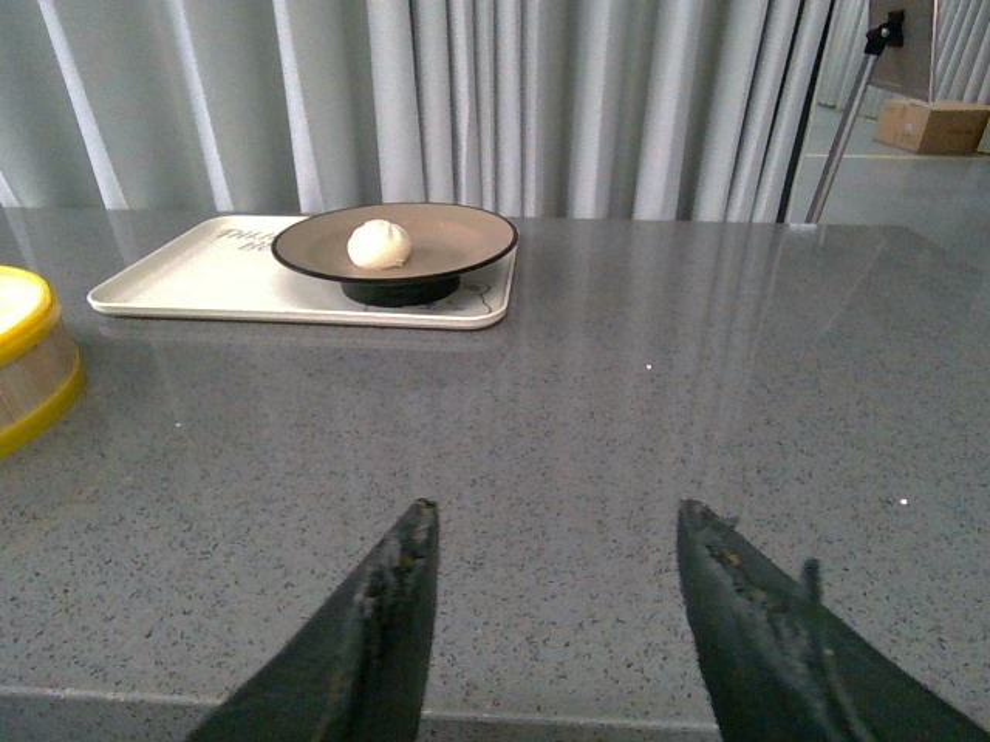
For alignment with the yellow-rimmed steamer basket at (x=42, y=377), what lateral step should the arm take? Measure in m. Answer: 0.299 metres left
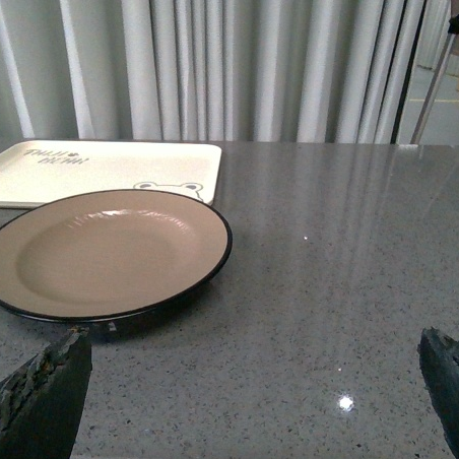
For alignment with the beige plate at (x=97, y=256), what lateral step should the arm take? Measure in m. Answer: 0.121 metres left
